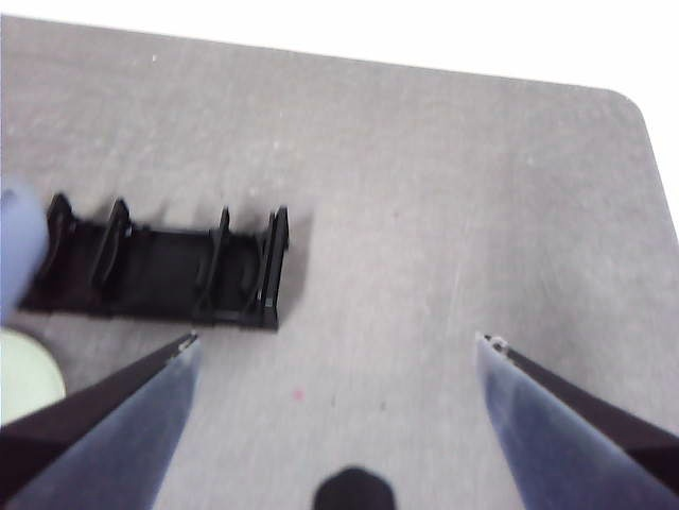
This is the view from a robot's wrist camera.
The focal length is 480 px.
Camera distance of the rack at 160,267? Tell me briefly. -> The depth is 54.2 centimeters.
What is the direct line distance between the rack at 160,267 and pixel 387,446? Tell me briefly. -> About 31.4 centimeters, straight-line.
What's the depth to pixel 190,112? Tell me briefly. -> Close to 66.4 centimeters.
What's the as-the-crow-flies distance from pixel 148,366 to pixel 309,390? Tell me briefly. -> Around 41.1 centimeters.
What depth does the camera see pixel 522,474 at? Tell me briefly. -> Depth: 10.8 centimeters.
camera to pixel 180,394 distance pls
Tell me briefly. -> Approximately 11.2 centimeters.
